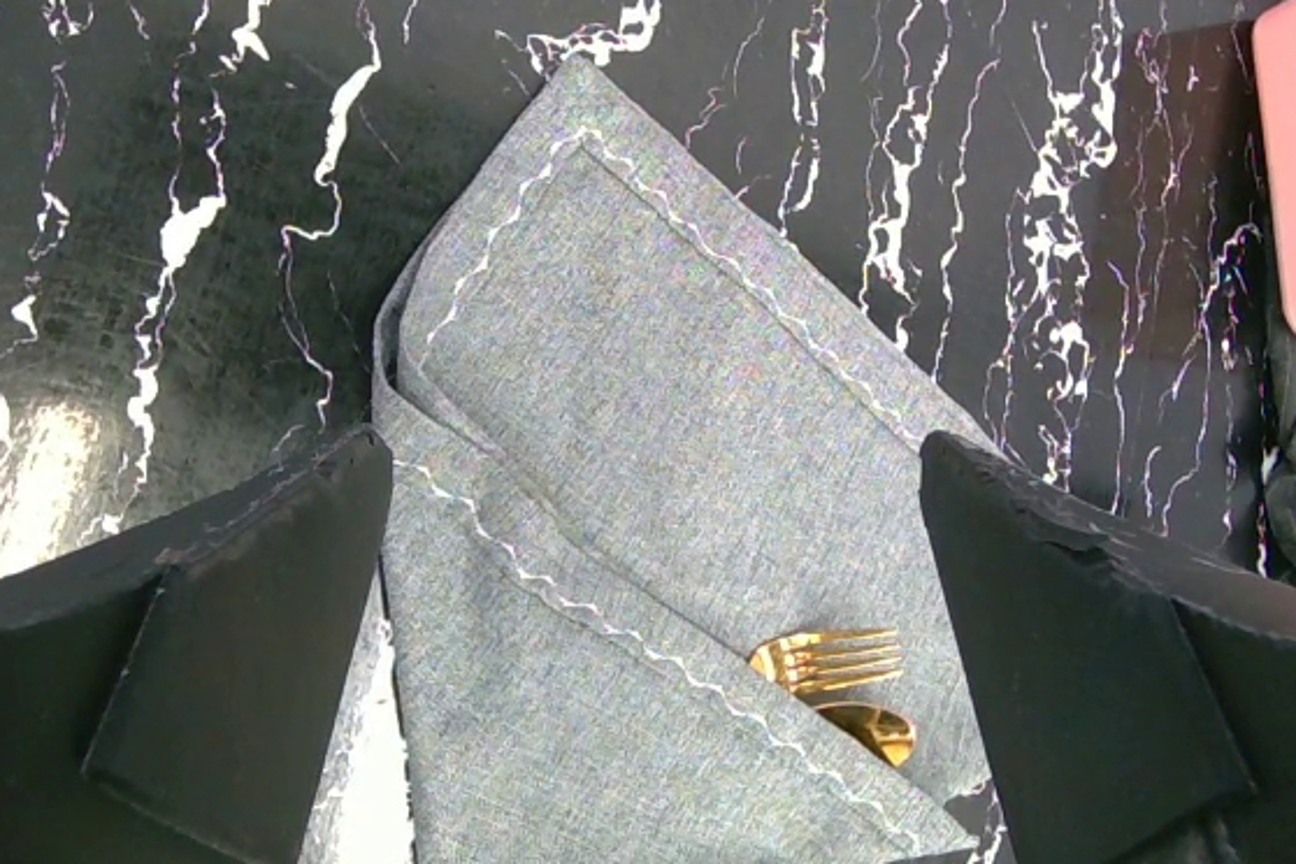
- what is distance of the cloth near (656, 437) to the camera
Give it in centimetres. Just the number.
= 37
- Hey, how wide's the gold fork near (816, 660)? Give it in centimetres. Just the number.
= 3
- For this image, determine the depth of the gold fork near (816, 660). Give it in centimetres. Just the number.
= 40
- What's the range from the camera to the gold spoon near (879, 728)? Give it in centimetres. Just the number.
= 40
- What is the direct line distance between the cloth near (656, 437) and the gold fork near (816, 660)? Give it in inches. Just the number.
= 5
